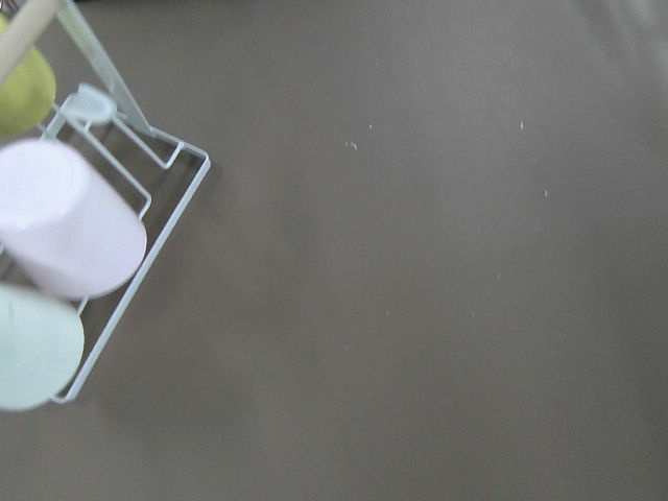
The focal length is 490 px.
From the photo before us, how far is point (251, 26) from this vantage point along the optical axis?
0.459 m

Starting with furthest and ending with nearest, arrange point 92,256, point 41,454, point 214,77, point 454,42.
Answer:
point 454,42, point 214,77, point 41,454, point 92,256

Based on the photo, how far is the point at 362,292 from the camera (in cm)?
40.8

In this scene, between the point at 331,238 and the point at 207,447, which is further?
the point at 331,238

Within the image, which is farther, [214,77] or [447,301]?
[214,77]

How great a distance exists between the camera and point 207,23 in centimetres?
45.5

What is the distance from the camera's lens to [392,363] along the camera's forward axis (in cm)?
39.7

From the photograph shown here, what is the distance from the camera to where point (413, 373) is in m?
0.397

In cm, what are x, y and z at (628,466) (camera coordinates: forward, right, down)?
(39.7, 24.2, 17.5)

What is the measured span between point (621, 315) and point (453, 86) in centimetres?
26.0

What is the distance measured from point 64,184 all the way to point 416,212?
11.05 inches

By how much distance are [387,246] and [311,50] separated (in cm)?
20.2

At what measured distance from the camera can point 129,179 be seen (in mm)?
408

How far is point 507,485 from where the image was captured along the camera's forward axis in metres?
0.383

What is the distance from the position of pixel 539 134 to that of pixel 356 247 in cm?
21.2

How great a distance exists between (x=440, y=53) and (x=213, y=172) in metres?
0.249

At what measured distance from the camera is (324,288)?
406mm

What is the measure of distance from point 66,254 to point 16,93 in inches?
4.72

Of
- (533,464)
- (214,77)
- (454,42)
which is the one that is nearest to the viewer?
(533,464)

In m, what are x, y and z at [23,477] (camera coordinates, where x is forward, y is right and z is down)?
(0.349, -0.225, 0.162)

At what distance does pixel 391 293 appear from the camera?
1.347ft

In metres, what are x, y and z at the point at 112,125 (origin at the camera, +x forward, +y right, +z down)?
(0.420, -0.192, -0.110)
